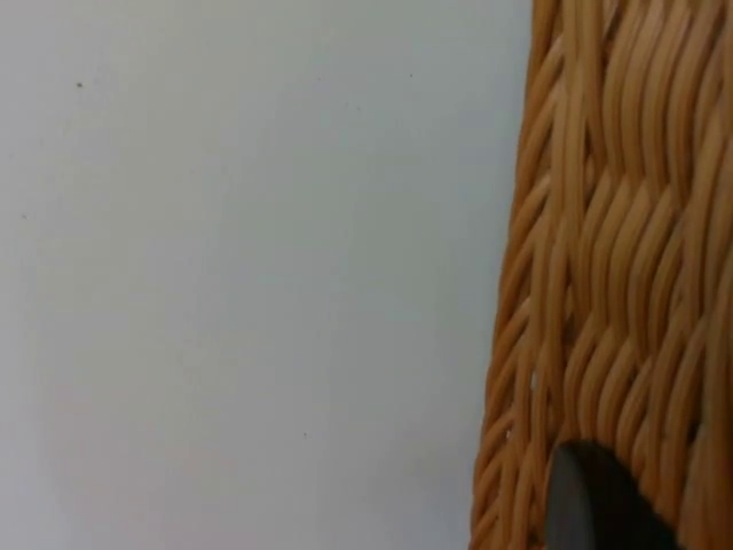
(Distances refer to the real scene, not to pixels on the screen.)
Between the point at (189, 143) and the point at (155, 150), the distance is 1 cm.
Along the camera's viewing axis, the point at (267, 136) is 23 cm out.
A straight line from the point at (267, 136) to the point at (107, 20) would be 6 cm long.
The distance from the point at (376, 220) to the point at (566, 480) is 16 cm.
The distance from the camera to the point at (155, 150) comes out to 22 cm.
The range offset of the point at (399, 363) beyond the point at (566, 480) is 16 cm.
